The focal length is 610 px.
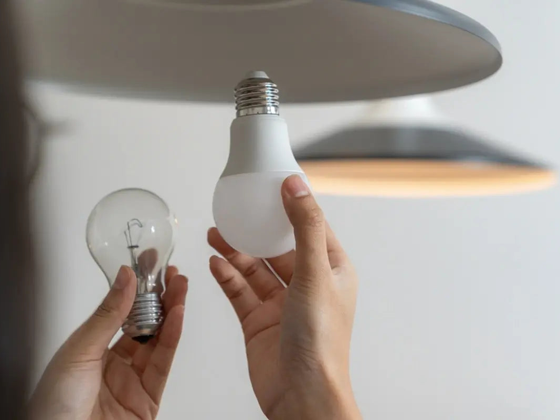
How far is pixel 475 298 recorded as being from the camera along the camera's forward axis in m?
1.24

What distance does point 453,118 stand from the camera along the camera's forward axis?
49.6 inches

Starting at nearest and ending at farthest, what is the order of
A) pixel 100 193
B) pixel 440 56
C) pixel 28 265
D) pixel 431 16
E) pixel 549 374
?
pixel 28 265 < pixel 431 16 < pixel 440 56 < pixel 100 193 < pixel 549 374

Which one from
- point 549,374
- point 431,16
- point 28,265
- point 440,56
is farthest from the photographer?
point 549,374

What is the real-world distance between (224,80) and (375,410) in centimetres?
95

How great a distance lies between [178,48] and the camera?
39cm

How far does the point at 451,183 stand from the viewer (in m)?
0.72

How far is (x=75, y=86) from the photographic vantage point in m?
0.43

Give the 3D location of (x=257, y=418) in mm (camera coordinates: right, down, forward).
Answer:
(-42, 396, 1156)

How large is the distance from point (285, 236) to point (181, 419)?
82 cm

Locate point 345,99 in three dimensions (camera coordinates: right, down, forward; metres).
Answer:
(0.05, -0.08, 0.44)

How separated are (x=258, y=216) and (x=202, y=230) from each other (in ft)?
2.45

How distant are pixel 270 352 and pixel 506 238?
81cm

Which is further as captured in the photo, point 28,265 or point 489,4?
point 489,4

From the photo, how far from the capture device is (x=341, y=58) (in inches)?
15.1

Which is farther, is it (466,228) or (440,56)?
(466,228)

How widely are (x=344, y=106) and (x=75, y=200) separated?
557 millimetres

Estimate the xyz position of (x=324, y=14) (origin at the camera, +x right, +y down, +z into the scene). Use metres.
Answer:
(0.02, -0.10, 0.32)

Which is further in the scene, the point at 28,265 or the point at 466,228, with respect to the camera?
the point at 466,228

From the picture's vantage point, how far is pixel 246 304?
0.68 m

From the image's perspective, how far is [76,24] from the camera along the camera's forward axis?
0.35 metres

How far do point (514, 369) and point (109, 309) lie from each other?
101 cm

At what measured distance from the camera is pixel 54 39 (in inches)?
14.5
